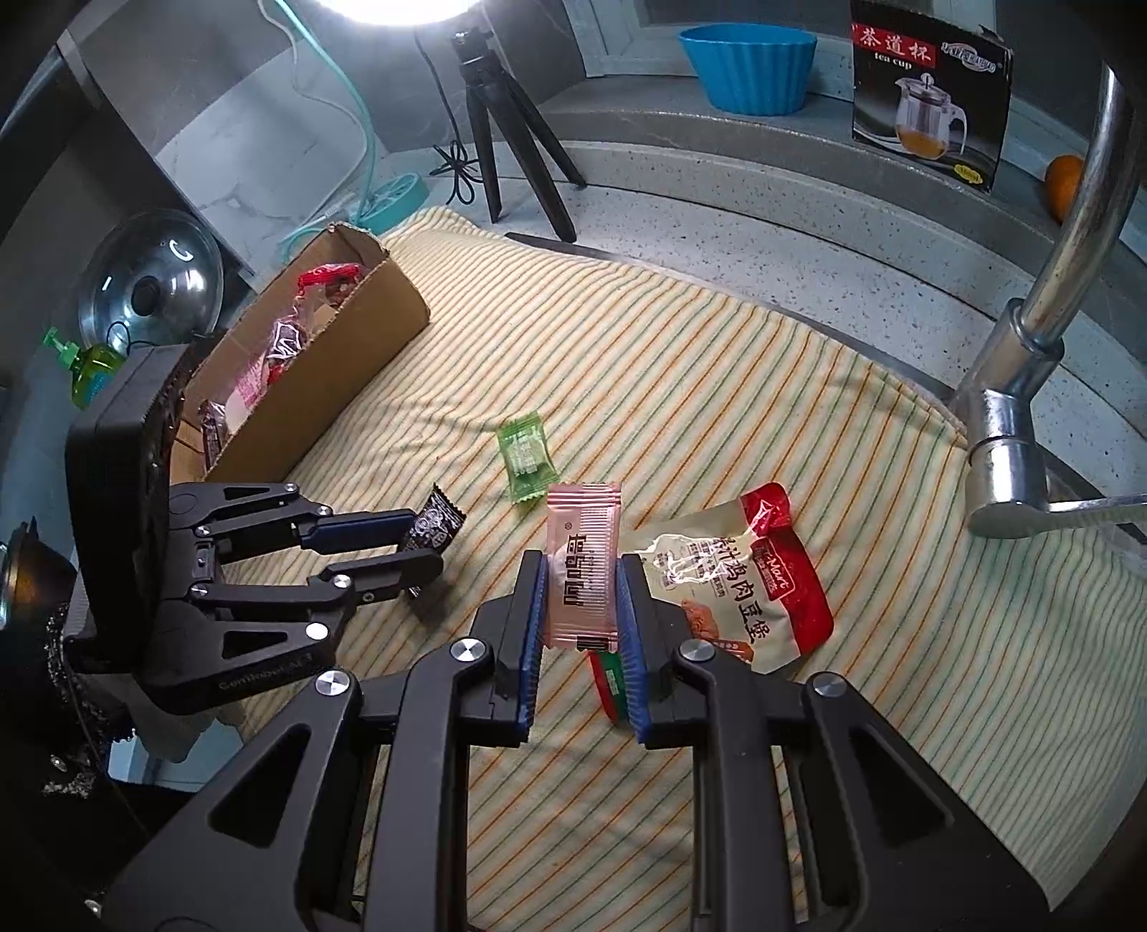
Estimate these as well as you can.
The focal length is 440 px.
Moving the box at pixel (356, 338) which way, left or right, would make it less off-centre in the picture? Right
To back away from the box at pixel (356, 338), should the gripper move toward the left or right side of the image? Right
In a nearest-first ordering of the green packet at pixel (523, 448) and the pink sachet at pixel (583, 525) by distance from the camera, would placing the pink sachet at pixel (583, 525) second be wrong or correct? Wrong
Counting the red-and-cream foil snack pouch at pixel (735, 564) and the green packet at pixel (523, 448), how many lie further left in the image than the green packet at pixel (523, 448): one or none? None
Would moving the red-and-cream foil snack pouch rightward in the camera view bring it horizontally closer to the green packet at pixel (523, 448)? No
